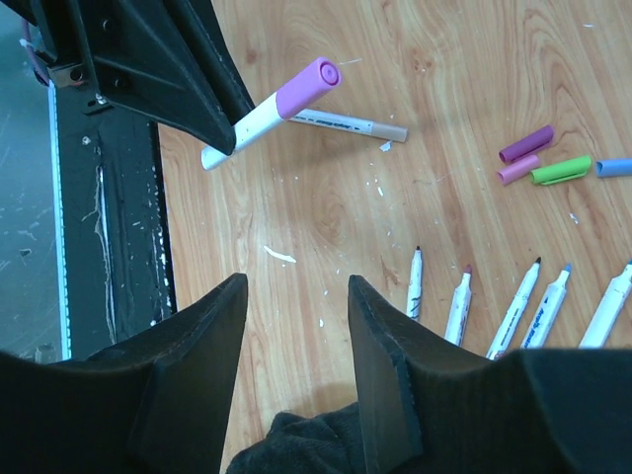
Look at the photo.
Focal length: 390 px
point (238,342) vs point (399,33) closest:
point (238,342)
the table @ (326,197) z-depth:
35.0 centimetres
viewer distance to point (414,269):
31.3 centimetres
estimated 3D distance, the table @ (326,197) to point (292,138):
6.9 centimetres
